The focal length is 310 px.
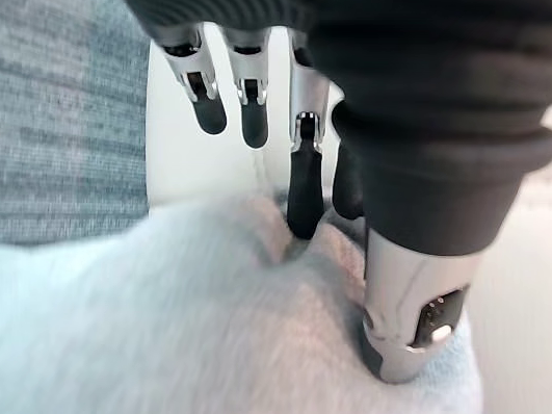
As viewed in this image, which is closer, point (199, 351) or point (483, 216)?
point (483, 216)

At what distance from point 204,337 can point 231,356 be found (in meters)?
0.013

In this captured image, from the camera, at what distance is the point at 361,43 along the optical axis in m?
0.050

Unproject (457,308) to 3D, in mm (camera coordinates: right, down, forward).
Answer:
(43, 24, 72)

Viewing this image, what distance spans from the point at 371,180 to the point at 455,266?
0.026 meters

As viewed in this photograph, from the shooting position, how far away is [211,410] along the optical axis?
0.096m

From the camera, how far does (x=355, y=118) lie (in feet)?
0.193

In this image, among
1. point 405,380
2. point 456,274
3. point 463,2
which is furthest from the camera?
point 405,380

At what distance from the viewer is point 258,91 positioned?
0.150 metres

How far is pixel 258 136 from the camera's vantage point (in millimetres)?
166

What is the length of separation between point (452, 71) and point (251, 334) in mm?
95

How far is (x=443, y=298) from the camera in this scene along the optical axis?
0.069m

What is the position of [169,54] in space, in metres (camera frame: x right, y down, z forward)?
(-0.040, -0.059, 0.125)

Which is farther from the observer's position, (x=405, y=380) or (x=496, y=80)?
(x=405, y=380)

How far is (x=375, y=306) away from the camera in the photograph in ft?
0.259

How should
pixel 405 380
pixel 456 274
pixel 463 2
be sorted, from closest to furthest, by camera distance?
1. pixel 463 2
2. pixel 456 274
3. pixel 405 380

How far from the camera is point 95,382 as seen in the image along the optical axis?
0.110 m

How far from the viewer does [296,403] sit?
3.65 inches

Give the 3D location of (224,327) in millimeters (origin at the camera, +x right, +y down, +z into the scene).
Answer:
(-18, 42, 112)

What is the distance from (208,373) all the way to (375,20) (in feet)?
0.347

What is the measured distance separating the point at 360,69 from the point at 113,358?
0.392 ft

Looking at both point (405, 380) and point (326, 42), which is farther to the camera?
point (405, 380)
